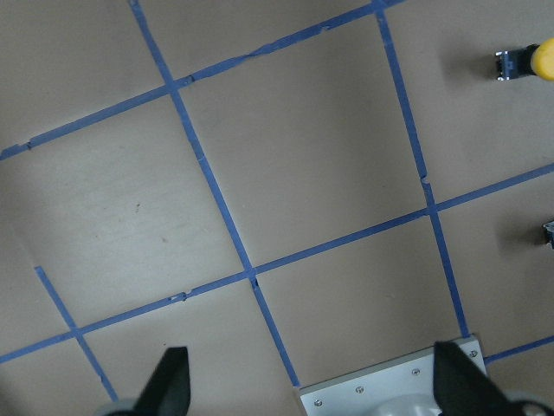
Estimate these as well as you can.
<question>need distance the surface at (x=184, y=53) to the surface at (x=156, y=320)
Roughly is fine.</question>
<answer>13 inches.</answer>
<question>What's the z-distance of the surface at (x=73, y=138) from the camera? Roughly is fine.</question>
<answer>18 inches.</answer>
<question>How much distance separates the camera from the surface at (x=401, y=395)? Roughly is fine.</question>
<answer>22 inches.</answer>
<question>What's the depth of the surface at (x=156, y=320) in this frame? Roughly is fine.</question>
<answer>21 inches.</answer>
<question>Find the distance between the surface at (x=354, y=210) and the camera. Roughly is fine.</question>
<answer>19 inches.</answer>
<question>Depth check: is the surface at (x=184, y=53) in front of the surface at (x=283, y=356) from the camera's point of view? Yes or no?</question>
<answer>Yes.</answer>
